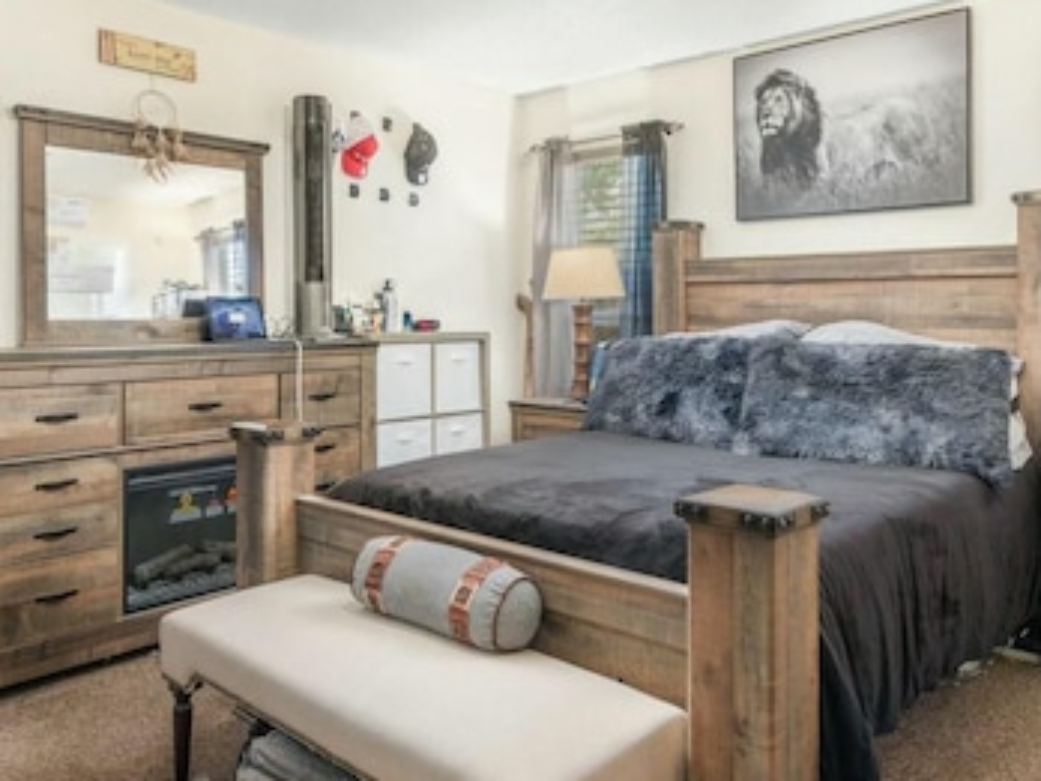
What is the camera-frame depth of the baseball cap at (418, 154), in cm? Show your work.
Edges: (427, 128), (411, 185)
Real size parallel to the image plane ≈ 31.2 cm
Size in the image = √((427 - 411)² + (185 - 128)²) = 59 px
Focal length ≈ 880 px
Depth = focal length × real size / size in the image = 880 × 31.2 / 59 = 465.4 cm
